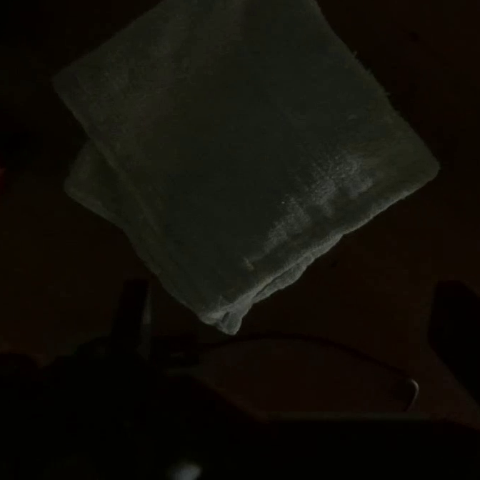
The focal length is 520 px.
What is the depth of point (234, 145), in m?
0.356
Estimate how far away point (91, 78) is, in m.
0.355
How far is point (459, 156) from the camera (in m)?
0.364
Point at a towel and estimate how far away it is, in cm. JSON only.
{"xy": [253, 150], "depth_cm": 35.4}
